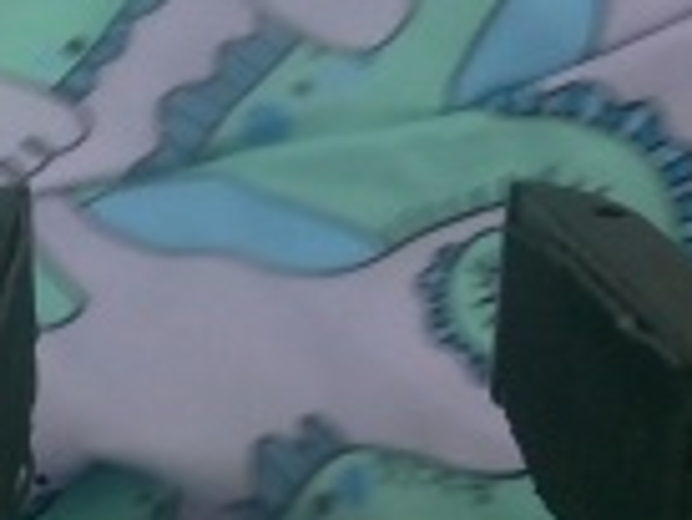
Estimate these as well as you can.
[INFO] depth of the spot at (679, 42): 15.9 centimeters
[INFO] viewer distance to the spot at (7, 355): 8.2 centimeters
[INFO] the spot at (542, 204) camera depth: 9.8 centimeters
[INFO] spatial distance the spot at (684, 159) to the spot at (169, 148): 6.9 centimeters
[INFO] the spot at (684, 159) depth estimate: 15.4 centimeters
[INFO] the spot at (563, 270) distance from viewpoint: 9.0 centimeters
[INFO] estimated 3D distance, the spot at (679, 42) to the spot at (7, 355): 11.2 centimeters
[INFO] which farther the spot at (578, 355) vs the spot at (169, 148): the spot at (169, 148)
